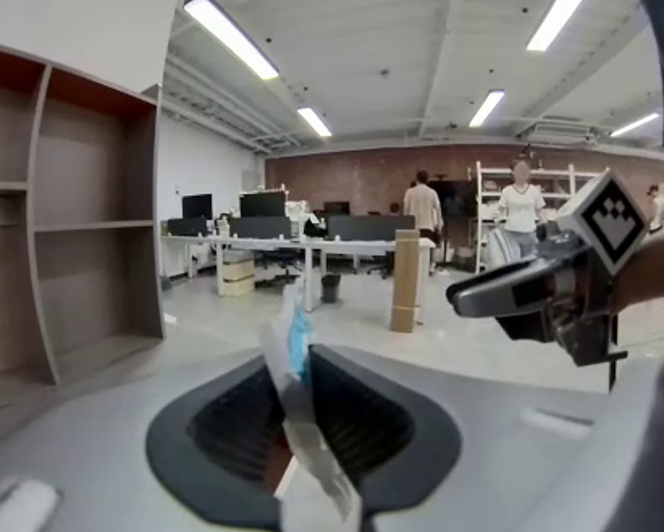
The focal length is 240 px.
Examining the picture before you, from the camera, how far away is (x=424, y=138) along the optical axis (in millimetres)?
4586

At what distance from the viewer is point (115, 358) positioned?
0.36 meters

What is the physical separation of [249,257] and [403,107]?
3.54 m

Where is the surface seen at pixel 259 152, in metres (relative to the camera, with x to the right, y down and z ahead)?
(-1.723, -2.759, 5.280)

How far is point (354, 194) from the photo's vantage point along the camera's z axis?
16.974 feet

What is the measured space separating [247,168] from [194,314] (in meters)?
3.91

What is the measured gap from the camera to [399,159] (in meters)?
4.80

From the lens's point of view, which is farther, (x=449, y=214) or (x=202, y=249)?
(x=449, y=214)

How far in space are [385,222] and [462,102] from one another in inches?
114.35

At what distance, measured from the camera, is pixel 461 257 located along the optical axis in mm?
4628

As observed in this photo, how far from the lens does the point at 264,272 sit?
13.753ft

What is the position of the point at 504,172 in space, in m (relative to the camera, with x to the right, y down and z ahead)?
(3.271, -1.608, 3.939)

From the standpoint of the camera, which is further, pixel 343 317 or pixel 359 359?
pixel 343 317

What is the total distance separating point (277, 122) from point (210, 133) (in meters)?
1.34

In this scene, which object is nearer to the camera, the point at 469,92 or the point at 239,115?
the point at 469,92

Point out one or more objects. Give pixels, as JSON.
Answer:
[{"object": "packet", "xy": [294, 353]}]

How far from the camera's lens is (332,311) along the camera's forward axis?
2.73m

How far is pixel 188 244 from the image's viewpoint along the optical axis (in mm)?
3672
